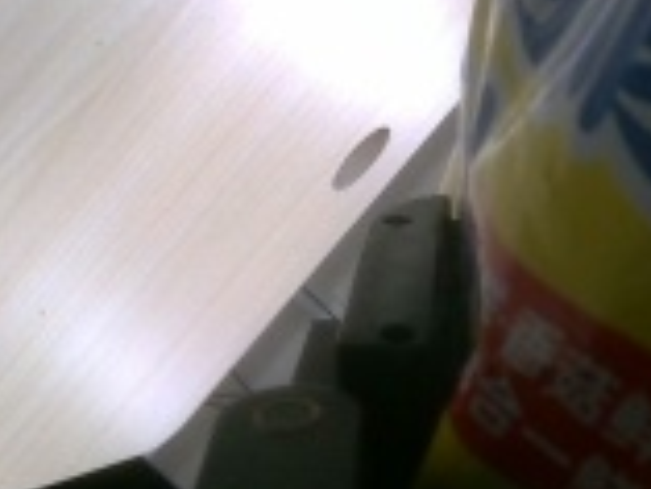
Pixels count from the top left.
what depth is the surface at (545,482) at 2.6 inches
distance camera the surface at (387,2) 13.5 inches
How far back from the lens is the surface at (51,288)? 12.8 inches
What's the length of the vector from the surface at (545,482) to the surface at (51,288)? 11.1 inches
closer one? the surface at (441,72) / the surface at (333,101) the surface at (333,101)
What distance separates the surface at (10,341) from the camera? 13.0 inches
